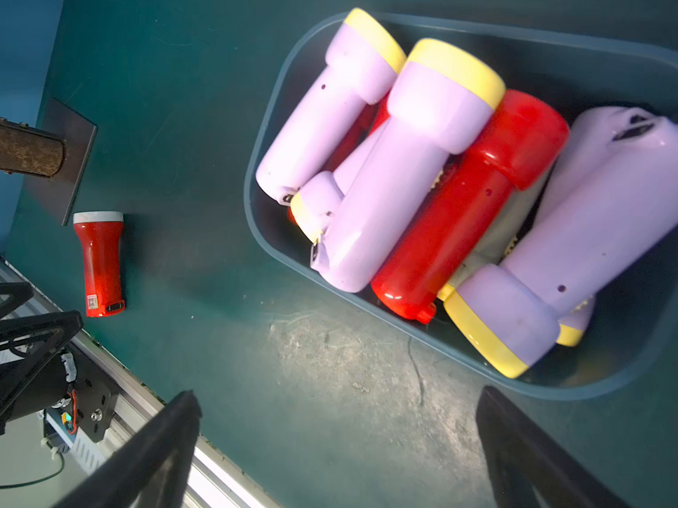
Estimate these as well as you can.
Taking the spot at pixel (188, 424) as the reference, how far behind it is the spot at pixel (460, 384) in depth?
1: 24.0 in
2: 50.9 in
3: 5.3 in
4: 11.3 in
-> 3
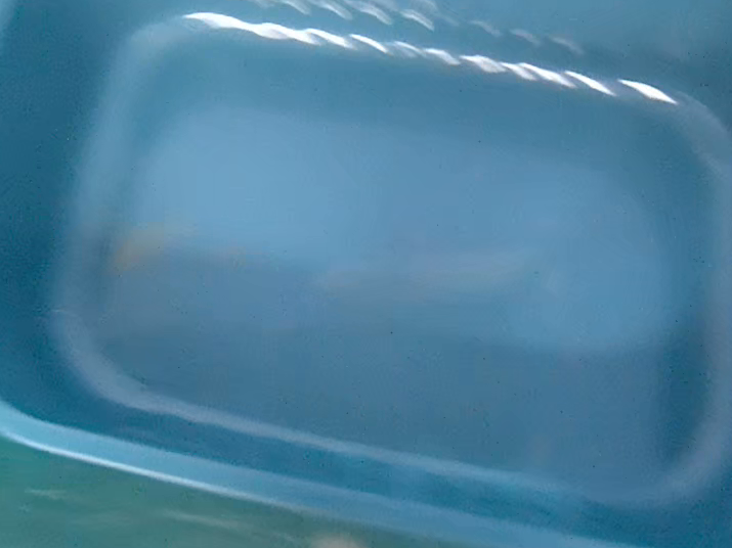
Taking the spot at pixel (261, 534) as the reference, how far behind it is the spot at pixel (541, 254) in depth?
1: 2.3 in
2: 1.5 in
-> 2
